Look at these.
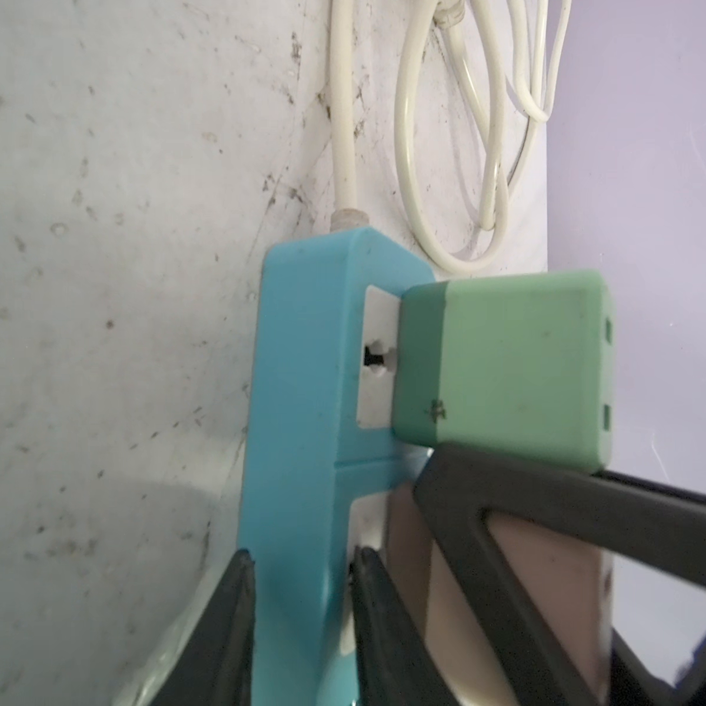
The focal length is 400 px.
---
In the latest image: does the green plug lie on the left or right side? Right
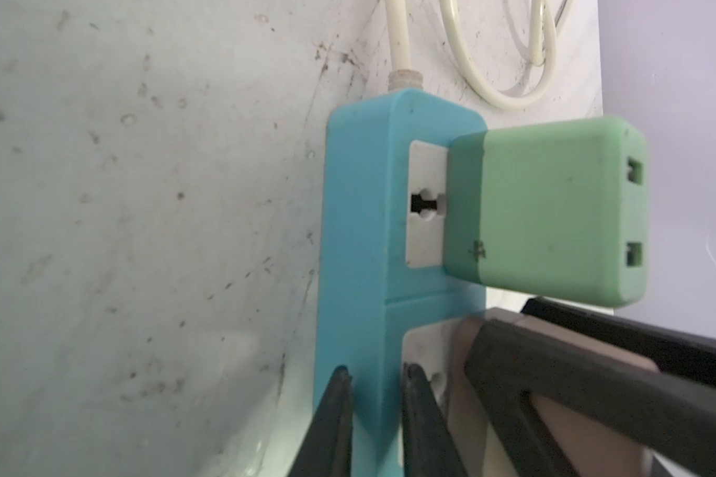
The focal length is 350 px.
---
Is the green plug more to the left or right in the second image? Right
